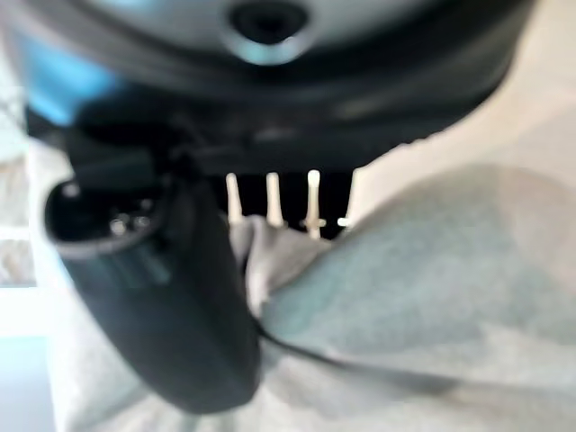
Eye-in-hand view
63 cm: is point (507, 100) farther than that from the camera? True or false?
False.
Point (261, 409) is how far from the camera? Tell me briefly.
From where the picture was taken, point (261, 409) is about 9.9 cm away.
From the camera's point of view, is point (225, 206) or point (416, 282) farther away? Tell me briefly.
Looking at point (416, 282) and point (225, 206), the one further back is point (225, 206).
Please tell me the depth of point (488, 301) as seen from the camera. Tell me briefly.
Along the camera's viewing axis, point (488, 301) is 9.2 cm out.
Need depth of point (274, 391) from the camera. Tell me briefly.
Along the camera's viewing axis, point (274, 391) is 9.9 cm out.
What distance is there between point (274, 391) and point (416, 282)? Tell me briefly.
The actual distance between point (274, 391) and point (416, 282) is close to 6.4 cm.
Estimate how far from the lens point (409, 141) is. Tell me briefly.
Seen from the camera, point (409, 141) lies at a depth of 7.1 cm.
